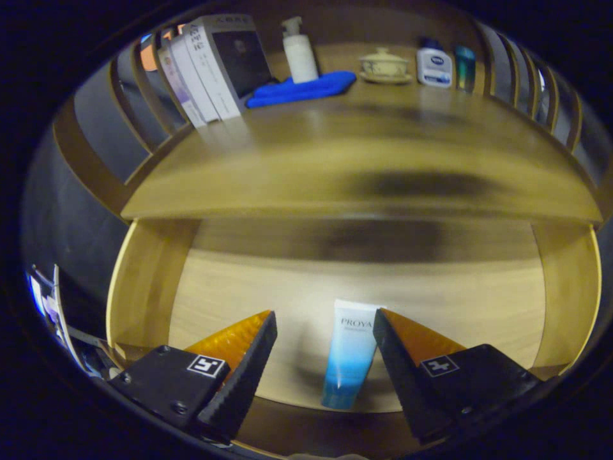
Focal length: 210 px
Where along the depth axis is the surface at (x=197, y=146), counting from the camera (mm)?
approx. 203 millimetres
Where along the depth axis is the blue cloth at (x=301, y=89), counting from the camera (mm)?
approx. 200 millimetres
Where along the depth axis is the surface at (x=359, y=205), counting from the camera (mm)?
approx. 97 millimetres
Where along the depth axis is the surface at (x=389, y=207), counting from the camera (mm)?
approx. 93 millimetres
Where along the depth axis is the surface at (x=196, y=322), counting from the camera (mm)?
approx. 196 millimetres
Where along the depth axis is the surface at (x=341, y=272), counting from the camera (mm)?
approx. 195 millimetres
